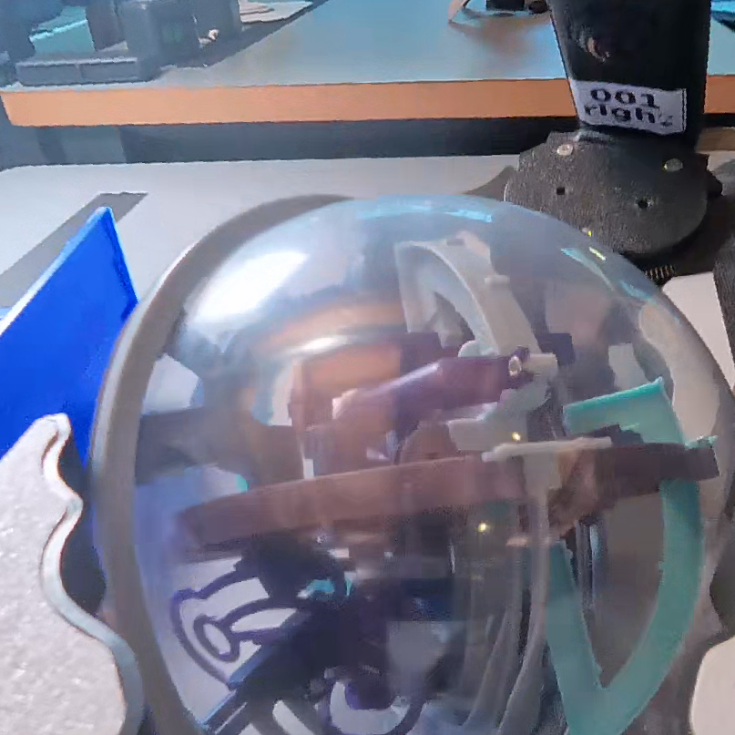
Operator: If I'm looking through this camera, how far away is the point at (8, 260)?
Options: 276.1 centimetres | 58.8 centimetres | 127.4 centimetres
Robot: 58.8 centimetres
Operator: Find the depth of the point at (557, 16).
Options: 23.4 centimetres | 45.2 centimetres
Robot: 23.4 centimetres
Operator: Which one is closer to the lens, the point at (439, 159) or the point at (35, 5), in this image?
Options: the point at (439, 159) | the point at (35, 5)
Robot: the point at (439, 159)
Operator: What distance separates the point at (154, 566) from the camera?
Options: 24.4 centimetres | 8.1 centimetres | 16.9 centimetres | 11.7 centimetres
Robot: 11.7 centimetres
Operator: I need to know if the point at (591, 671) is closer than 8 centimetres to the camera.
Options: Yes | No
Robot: No
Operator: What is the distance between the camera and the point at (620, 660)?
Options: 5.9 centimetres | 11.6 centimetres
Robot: 11.6 centimetres
